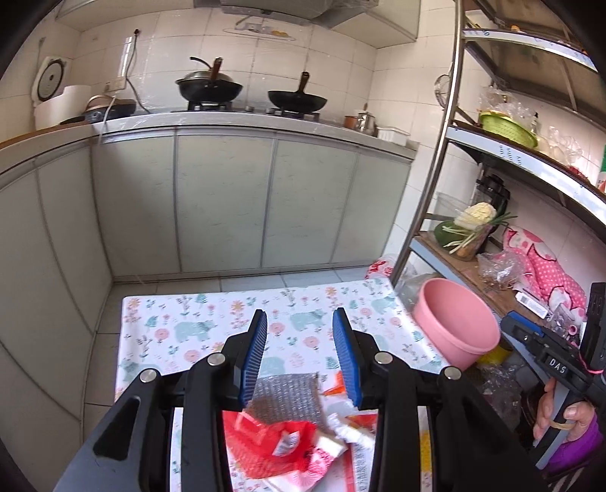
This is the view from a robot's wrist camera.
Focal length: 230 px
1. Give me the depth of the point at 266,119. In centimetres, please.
Roughly 77 centimetres
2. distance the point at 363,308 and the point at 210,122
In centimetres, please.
Roughly 79 centimetres
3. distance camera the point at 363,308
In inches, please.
Roughly 17 inches
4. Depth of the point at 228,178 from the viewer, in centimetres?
Roughly 87 centimetres
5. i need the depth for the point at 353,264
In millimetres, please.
Roughly 1404 millimetres
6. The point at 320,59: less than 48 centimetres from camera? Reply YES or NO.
NO
